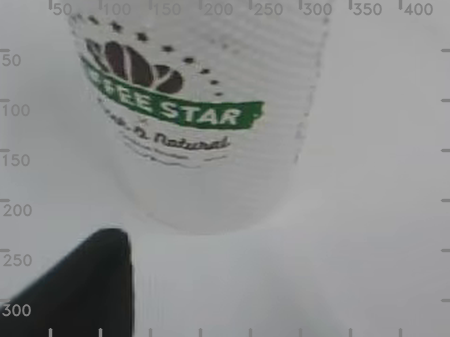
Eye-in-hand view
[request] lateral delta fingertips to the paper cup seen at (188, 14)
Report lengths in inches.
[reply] 1.0 in left.
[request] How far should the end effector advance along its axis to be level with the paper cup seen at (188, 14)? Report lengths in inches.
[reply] 1.3 in.
